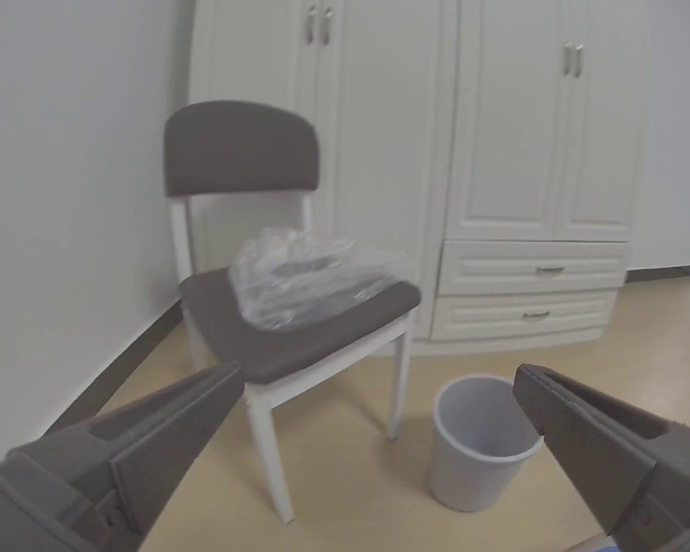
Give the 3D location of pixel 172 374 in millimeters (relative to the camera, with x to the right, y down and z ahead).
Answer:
(-574, 343, 934)

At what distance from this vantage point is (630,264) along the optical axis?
1459 millimetres

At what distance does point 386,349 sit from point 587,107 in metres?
1.08

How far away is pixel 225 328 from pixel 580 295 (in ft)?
3.83

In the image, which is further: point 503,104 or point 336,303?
point 503,104

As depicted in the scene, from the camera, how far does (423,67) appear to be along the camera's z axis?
0.68 m

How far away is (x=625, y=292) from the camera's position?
140.3cm

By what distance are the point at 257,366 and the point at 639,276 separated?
238.7cm

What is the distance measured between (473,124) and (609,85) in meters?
0.55

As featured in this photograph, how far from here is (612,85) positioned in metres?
0.62

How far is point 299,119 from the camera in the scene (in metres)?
0.69

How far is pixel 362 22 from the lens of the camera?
0.64 metres

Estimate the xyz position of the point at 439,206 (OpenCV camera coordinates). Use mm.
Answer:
(280, -202, 838)

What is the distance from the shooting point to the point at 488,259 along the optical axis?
88.7 centimetres

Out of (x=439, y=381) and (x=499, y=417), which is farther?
(x=439, y=381)

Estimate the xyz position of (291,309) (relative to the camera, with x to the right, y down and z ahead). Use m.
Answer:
(-0.075, 0.047, 0.418)

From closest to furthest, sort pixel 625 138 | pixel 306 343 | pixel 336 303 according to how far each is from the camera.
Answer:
1. pixel 306 343
2. pixel 336 303
3. pixel 625 138

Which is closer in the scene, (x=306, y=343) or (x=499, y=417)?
(x=306, y=343)

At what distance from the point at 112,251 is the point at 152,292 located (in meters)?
0.27

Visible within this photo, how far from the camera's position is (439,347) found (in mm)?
1052

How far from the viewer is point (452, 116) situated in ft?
2.39

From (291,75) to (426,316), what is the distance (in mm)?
859

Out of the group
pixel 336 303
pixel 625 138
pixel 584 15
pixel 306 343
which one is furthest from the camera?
pixel 625 138
